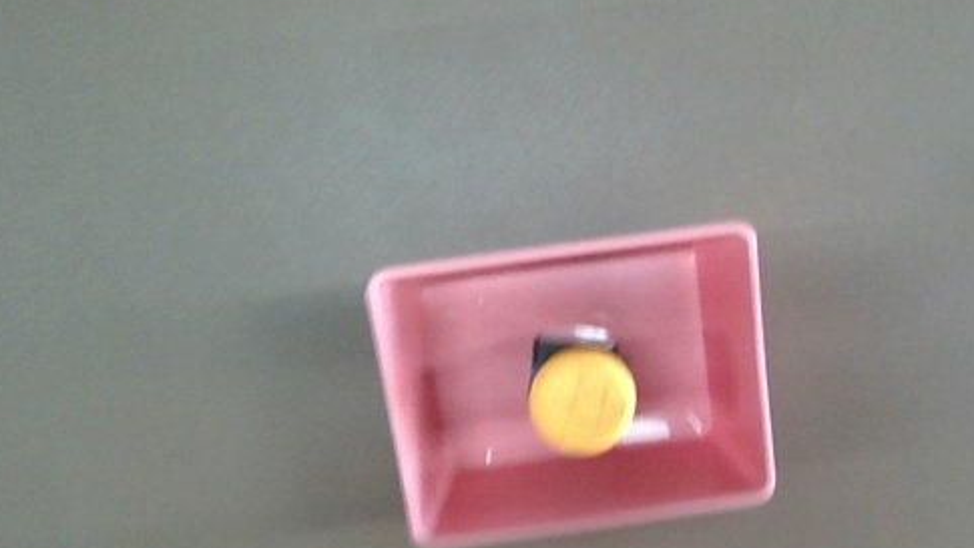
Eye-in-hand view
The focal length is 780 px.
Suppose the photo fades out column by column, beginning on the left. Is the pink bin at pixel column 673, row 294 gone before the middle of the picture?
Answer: no
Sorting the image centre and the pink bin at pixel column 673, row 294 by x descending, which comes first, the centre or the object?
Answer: the object
